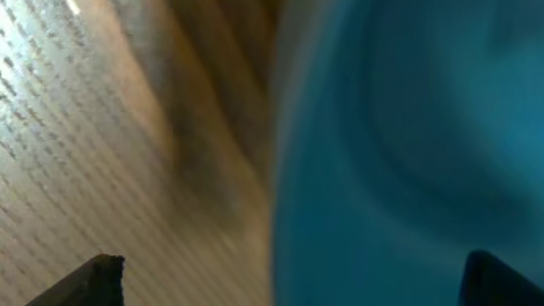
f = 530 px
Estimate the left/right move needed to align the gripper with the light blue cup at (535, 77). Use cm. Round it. Right by 7 cm.
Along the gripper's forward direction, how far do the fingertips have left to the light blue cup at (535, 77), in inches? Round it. About 2 in.
